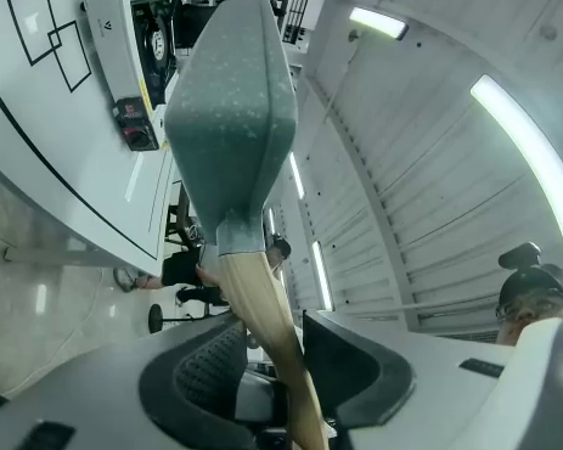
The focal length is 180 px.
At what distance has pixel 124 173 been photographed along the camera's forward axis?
338 millimetres

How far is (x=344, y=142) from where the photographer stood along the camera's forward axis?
262.4 cm

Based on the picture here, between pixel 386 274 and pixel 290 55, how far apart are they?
453.5cm

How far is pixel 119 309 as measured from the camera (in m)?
1.279

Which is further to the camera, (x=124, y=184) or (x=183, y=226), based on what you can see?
(x=183, y=226)

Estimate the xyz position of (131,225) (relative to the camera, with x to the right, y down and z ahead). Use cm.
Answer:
(-37.4, 0.3, 38.1)

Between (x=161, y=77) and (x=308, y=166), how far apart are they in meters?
4.233

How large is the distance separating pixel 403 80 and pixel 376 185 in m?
1.352

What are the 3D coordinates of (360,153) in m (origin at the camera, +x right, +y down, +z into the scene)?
(1.193, -1.063, 2.547)

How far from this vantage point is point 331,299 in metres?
2.822

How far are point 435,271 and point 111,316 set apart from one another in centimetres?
305.5

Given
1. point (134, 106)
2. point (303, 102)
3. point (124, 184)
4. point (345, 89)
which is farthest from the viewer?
point (303, 102)

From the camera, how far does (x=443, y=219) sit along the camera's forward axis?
1.444 metres

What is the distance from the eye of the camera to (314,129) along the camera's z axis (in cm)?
364.9

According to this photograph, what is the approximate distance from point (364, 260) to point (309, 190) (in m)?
2.245

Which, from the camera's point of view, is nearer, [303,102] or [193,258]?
[193,258]

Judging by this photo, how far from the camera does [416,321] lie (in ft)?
5.364

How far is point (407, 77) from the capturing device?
151.5cm

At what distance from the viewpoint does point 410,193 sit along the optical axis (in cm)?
180.5

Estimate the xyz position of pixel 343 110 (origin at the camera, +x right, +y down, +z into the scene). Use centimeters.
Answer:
(108.3, -197.0, 277.8)

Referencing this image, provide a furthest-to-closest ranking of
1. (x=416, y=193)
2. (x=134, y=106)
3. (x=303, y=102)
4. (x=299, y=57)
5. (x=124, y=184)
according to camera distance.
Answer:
1. (x=303, y=102)
2. (x=299, y=57)
3. (x=416, y=193)
4. (x=124, y=184)
5. (x=134, y=106)

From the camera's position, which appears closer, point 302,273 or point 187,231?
point 187,231

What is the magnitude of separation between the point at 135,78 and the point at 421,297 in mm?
2510
